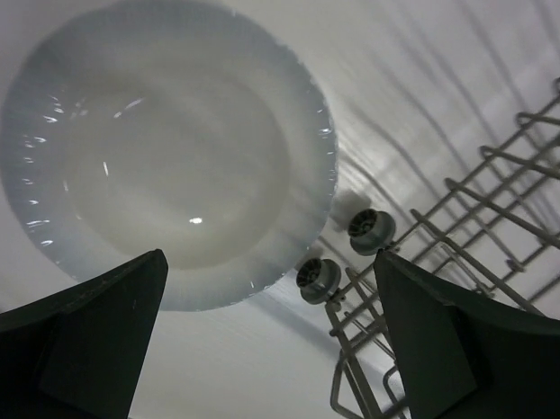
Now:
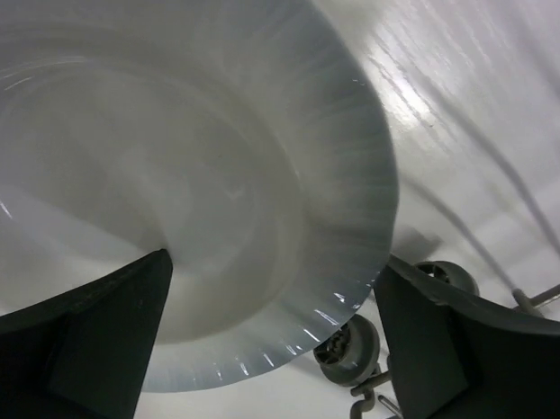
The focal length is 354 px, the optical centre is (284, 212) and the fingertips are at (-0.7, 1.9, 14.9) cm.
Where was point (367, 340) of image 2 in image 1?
[332, 268]
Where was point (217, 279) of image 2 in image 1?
[230, 225]
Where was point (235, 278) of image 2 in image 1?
[246, 220]
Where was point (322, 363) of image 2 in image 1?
[301, 287]
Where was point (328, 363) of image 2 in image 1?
[304, 285]
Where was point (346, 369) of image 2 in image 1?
[316, 289]
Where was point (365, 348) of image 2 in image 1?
[331, 274]
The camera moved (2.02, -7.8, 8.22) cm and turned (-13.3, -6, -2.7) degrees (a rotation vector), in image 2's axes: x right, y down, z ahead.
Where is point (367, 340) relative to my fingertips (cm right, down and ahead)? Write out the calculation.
In image 1: (332, 268)
Lens distortion: small
Without the rotation = (332, 268) rotated by (13.3, 6, 2.7) degrees = (369, 189)
Parallax in y = 189 - 340 = -151 px
Pixels from centre = 189 - 212 = -23 px
Depth = (focal length * move down - pixels from centre * move ahead) / parallax = (354 * (-7.8) - (-23) * 8.22) / (-151) = (-2761.2 - (-189.06)) / (-151) = -2572.14 / (-151) = 17.0 cm
Right of the camera = (x - centre x) * depth / focal length = (367 - 284) * 17.0 / 354 = 4.0 cm
Down from the camera = (y - centre y) * depth / focal length = (340 - 212) * 17.0 / 354 = 6.1 cm
From the fingertips = (right, down, depth) - fingertips = (4.0, 6.1, 17.0) - (-0.7, 1.9, 14.9) = (4.7, 4.2, 2.1) cm
Between the fingers? no
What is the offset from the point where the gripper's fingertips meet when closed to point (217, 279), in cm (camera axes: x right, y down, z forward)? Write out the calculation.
In image 1: (230, 225)
Lens distortion: small
Without the rotation = (230, 225) rotated by (13.3, 6, 2.7) degrees = (268, 140)
Parallax in y = 140 - 279 = -139 px
Pixels from centre = 140 - 212 = -72 px
Depth = (focal length * move down - pixels from centre * move ahead) / parallax = (354 * (-7.8) - (-72) * 8.22) / (-139) = (-2761.2 - (-591.84)) / (-139) = -2169.36 / (-139) = 15.6 cm
Right of the camera = (x - centre x) * depth / focal length = (217 - 284) * 15.6 / 354 = -3.0 cm
Down from the camera = (y - centre y) * depth / focal length = (279 - 212) * 15.6 / 354 = 3.0 cm
From the fingertips = (right, down, depth) - fingertips = (-3.0, 3.0, 15.6) - (-0.7, 1.9, 14.9) = (-2.3, 1.1, 0.7) cm
Between the fingers? maybe
